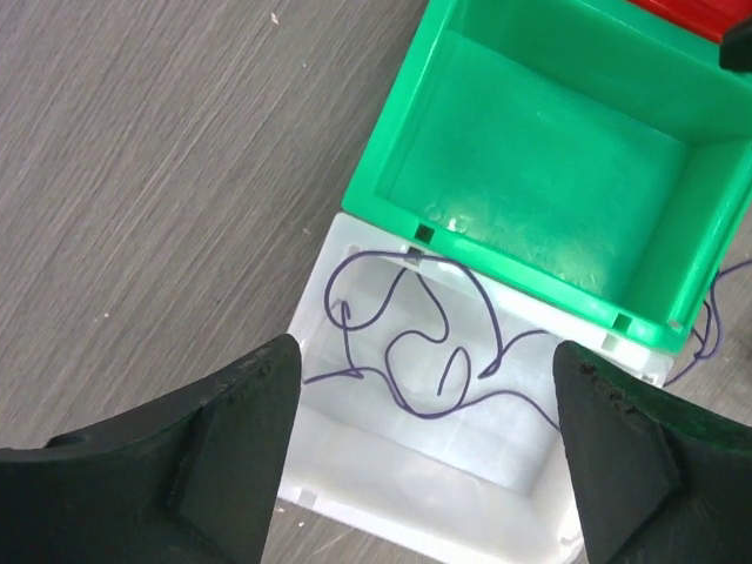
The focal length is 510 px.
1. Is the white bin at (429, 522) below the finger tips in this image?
yes
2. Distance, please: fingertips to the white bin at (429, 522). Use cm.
11.8
